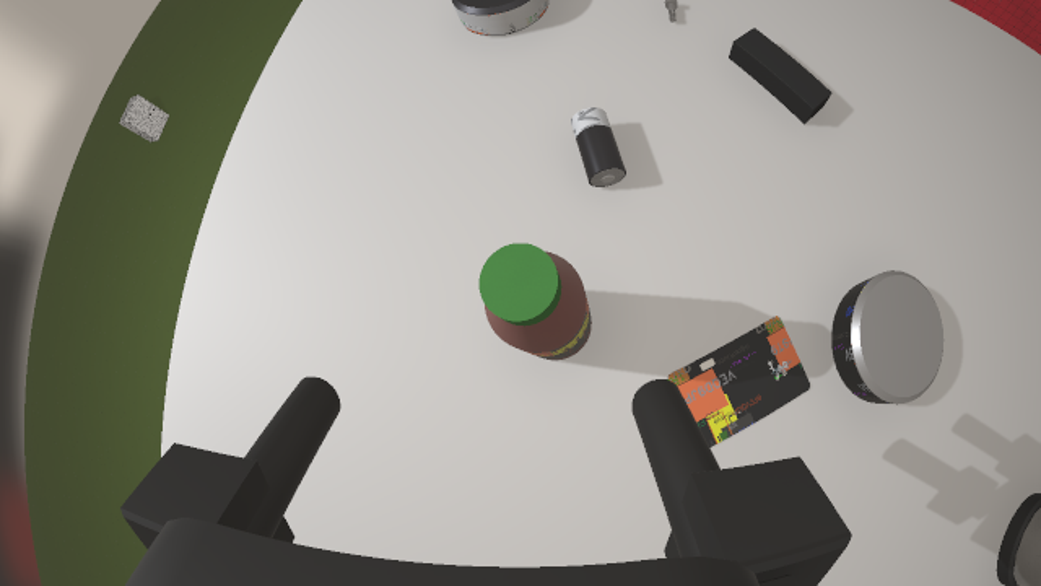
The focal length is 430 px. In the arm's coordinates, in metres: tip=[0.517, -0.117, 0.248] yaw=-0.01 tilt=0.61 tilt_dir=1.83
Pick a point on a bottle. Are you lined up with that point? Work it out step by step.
Bottle: pixel (529, 297)
Where the gripper would land if it went straight down: (559, 390)
Offset right in the image ~ 0.003 m
Offset up in the image ~ 0.036 m
Image right, in the arm's axes = (cos(yaw), sin(yaw)) = (cos(-0.01), sin(-0.01)) = (1.000, -0.010)
Image up, in the arm's axes = (-sin(yaw), cos(yaw)) = (0.010, 1.000)
Move = offset right * image right + offset up * image up = 0.003 * (1.000, -0.010) + 0.036 * (0.010, 1.000) = (0.003, 0.036) m
Target = tip + move = (0.517, -0.117) + (0.003, 0.036) = (0.520, -0.081) m
Distance to move = sqrt(0.003**2 + 0.036**2) = 0.036 m
Lined up (within 0.02 m)? 0.036 >= 0.02, so no
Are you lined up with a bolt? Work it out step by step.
Bolt: pixel (672, 8)
Where the gripper would land if it went straight down: (559, 390)
Offset right in the image ~ 0.113 m
Offset up in the image ~ 0.304 m
Image right, in the arm's axes = (cos(yaw), sin(yaw)) = (cos(-0.01), sin(-0.01)) = (1.000, -0.010)
Image up, in the arm's axes = (-sin(yaw), cos(yaw)) = (0.010, 1.000)
Move = offset right * image right + offset up * image up = 0.113 * (1.000, -0.010) + 0.304 * (0.010, 1.000) = (0.116, 0.303) m
Target = tip + move = (0.517, -0.117) + (0.116, 0.303) = (0.633, 0.186) m
Distance to move = sqrt(0.116**2 + 0.303**2) = 0.324 m
Lined up (within 0.02 m)? 0.324 >= 0.02, so no
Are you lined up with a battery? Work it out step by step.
Battery: pixel (597, 147)
Where the gripper would land if it went straight down: (559, 390)
Offset right in the image ~ 0.032 m
Offset up in the image ~ 0.151 m
Image right, in the arm's axes = (cos(yaw), sin(yaw)) = (cos(-0.01), sin(-0.01)) = (1.000, -0.010)
Image up, in the arm's axes = (-sin(yaw), cos(yaw)) = (0.010, 1.000)
Move = offset right * image right + offset up * image up = 0.032 * (1.000, -0.010) + 0.151 * (0.010, 1.000) = (0.034, 0.151) m
Target = tip + move = (0.517, -0.117) + (0.034, 0.151) = (0.551, 0.034) m
Distance to move = sqrt(0.034**2 + 0.151**2) = 0.155 m
Lined up (within 0.02 m)? 0.155 >= 0.02, so no
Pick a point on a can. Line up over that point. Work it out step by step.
Can: pixel (887, 339)
Where the gripper would land if it went straight down: (559, 390)
Offset right in the image ~ 0.210 m
Offset up in the image ~ 0.016 m
Image right, in the arm's axes = (cos(yaw), sin(yaw)) = (cos(-0.01), sin(-0.01)) = (1.000, -0.010)
Image up, in the arm's axes = (-sin(yaw), cos(yaw)) = (0.010, 1.000)
Move = offset right * image right + offset up * image up = 0.210 * (1.000, -0.010) + 0.016 * (0.010, 1.000) = (0.210, 0.014) m
Target = tip + move = (0.517, -0.117) + (0.210, 0.014) = (0.727, -0.103) m
Distance to move = sqrt(0.210**2 + 0.014**2) = 0.210 m
Lined up already (within 0.02 m)? 0.210 >= 0.02, so no
